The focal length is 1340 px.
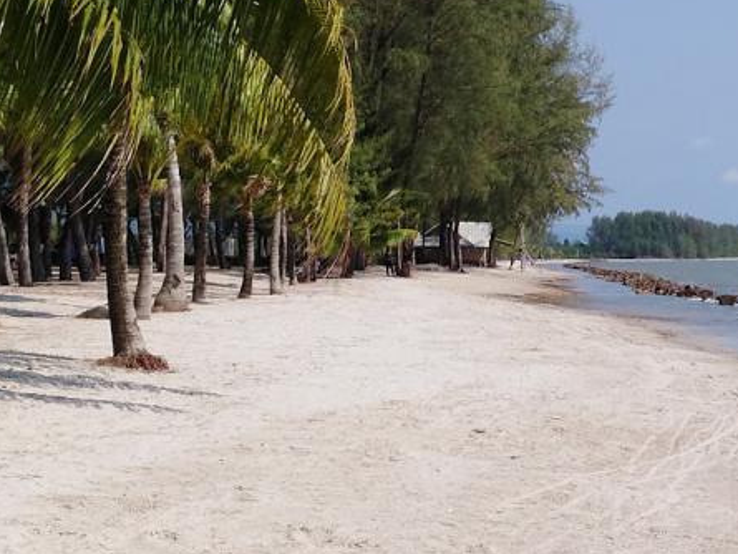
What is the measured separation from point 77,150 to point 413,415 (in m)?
3.82

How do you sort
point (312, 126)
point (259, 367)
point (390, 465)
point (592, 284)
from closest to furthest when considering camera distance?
point (390, 465) < point (312, 126) < point (259, 367) < point (592, 284)

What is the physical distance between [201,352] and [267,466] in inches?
294

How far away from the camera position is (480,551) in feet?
25.0

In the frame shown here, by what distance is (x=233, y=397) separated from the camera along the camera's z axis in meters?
13.3

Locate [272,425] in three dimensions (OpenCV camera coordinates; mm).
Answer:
(-793, 1276, 11775)

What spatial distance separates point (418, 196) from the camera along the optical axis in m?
43.5

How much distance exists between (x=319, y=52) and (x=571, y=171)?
1635 inches

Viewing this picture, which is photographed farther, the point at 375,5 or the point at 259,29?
the point at 375,5

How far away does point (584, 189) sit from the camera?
176 feet

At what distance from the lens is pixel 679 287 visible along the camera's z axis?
73745 millimetres

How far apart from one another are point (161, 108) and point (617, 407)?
584 centimetres

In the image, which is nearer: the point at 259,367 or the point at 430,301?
the point at 259,367

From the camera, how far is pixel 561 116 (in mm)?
50201

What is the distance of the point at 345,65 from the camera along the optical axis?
1211 cm

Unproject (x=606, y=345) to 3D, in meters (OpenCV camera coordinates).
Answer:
(4.26, 1.24, 23.73)

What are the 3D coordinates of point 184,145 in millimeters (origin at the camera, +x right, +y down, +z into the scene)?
(-3029, -2230, 23561)

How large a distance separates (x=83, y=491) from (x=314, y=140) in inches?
180

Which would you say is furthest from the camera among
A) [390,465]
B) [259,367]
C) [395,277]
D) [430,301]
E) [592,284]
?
[592,284]

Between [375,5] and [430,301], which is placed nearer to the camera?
[430,301]

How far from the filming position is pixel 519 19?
4403cm

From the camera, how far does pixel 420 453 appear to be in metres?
10.7

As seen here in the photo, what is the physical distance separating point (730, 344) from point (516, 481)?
2120 centimetres
